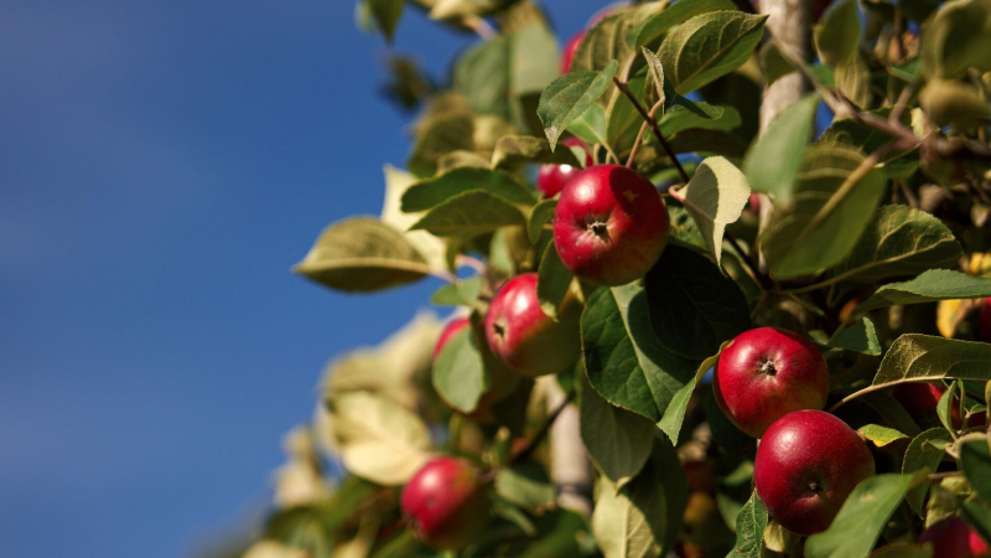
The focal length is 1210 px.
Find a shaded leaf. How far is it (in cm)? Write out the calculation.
Pixel: (629, 354)
Edge pixels: (596, 290), (662, 414)
Apparent size = √((662 − 596)² + (414 − 290)²) = 140 px
Physical size ≈ 6.9 cm
Distance from the camera = focal length × physical size / apparent size = 1210 × 6.9 / 140 = 59.6 cm
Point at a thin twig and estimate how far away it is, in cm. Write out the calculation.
Pixel: (653, 127)
Edge pixels: (615, 76), (688, 180)
Apparent size = √((688 − 615)² + (180 − 76)²) = 127 px
Physical size ≈ 6.2 cm
Distance from the camera = focal length × physical size / apparent size = 1210 × 6.2 / 127 = 59.1 cm
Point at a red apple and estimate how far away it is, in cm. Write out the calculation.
Pixel: (809, 469)
Edge pixels: (779, 522), (836, 418)
Apparent size = √((836 − 779)² + (522 − 418)²) = 119 px
Physical size ≈ 5.0 cm
Distance from the camera = focal length × physical size / apparent size = 1210 × 5.0 / 119 = 50.8 cm
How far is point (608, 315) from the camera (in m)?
0.605
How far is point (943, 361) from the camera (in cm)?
53.5
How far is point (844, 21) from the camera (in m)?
0.547
